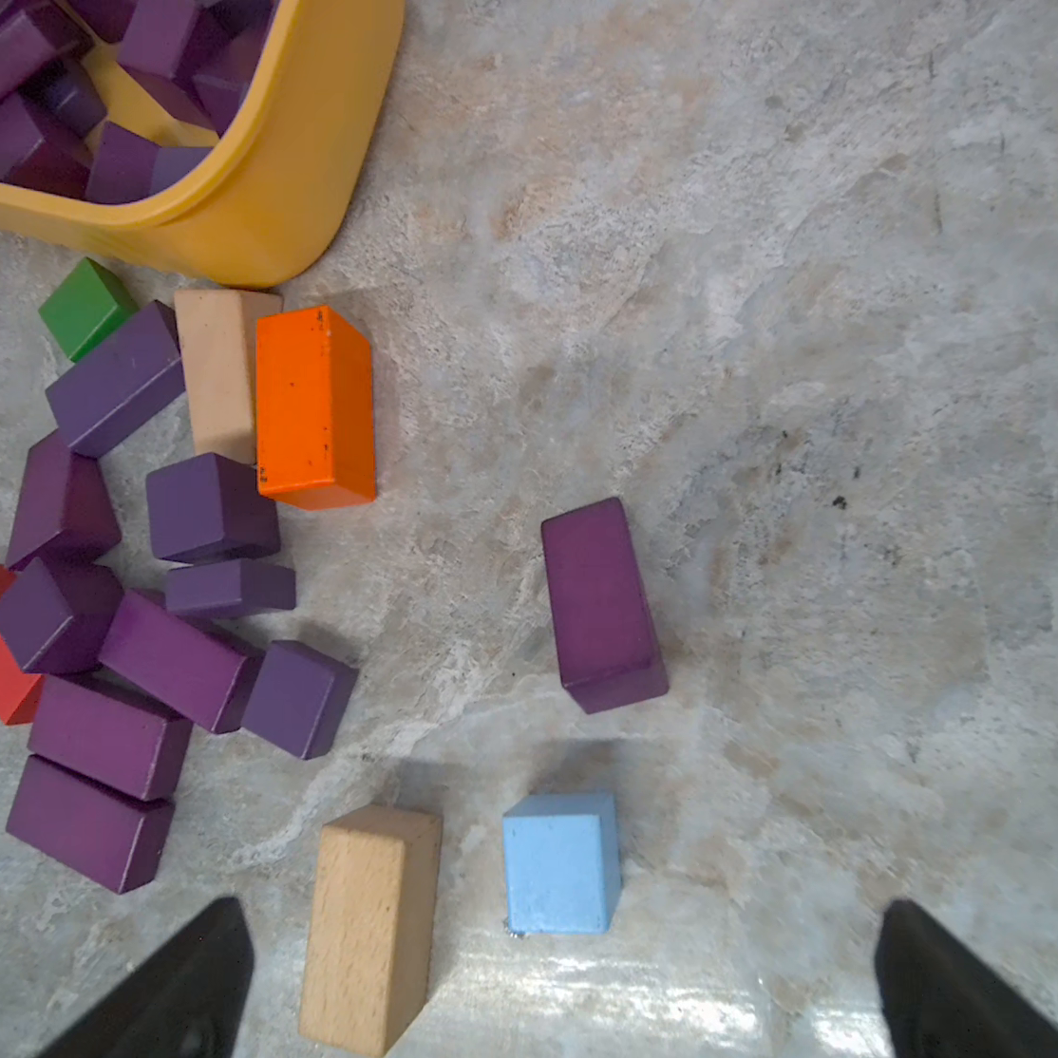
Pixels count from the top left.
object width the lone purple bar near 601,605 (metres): 0.032
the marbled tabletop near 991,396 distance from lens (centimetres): 21.4
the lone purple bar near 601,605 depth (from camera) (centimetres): 21.4
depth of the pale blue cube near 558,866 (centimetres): 20.0
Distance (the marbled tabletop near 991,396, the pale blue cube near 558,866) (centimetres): 20.2
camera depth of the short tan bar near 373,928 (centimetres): 20.9
